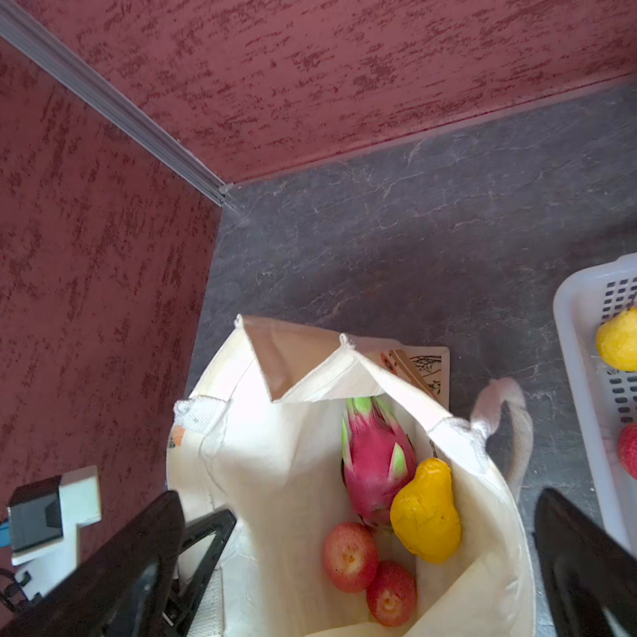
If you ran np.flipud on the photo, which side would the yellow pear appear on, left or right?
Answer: right
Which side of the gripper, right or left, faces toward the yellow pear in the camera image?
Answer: right
